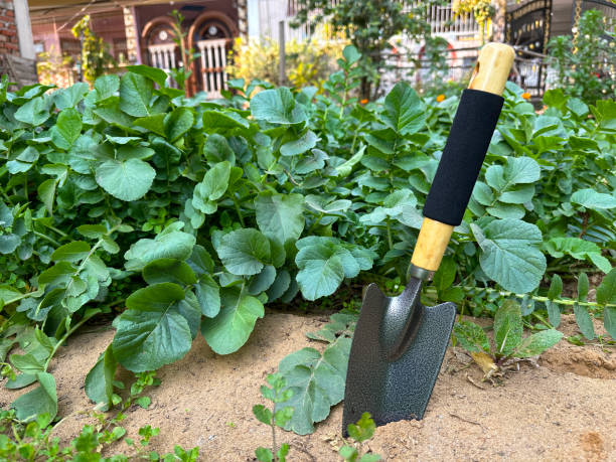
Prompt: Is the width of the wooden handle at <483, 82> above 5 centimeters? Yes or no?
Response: no

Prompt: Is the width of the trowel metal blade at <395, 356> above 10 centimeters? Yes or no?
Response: no

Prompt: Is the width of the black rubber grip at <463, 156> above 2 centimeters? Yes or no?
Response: yes

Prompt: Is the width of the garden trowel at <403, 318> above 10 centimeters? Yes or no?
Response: no

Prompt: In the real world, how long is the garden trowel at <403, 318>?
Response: 32.6 centimeters

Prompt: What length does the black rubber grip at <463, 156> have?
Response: 10.4 centimeters

